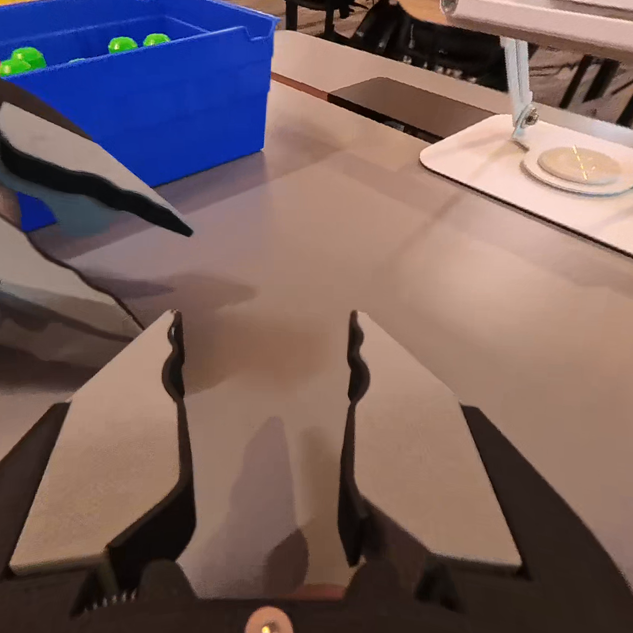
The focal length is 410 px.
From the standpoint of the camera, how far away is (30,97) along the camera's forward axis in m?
0.190

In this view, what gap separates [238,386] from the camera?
0.214 metres

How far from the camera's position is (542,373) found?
237mm

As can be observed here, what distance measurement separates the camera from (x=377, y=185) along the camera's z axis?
0.376 meters

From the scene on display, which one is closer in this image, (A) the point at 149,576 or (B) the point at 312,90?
(A) the point at 149,576

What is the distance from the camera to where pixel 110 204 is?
20.9cm

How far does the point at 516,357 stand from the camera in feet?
0.800

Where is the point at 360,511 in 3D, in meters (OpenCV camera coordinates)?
(0.007, 0.034, 0.069)

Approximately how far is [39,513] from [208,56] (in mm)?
347

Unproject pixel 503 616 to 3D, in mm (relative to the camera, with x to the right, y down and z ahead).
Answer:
(25, 41, 55)

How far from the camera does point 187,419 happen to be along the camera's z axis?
199mm

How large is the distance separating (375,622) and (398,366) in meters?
0.064

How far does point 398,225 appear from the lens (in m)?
0.333

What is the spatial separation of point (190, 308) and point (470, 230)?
219 millimetres

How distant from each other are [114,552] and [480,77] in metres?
2.361

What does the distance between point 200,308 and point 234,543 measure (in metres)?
0.144

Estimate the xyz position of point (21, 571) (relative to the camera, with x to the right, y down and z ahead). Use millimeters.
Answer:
(-44, 37, 52)

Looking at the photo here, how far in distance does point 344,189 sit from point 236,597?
0.315 meters

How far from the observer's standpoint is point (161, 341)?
10.8 cm
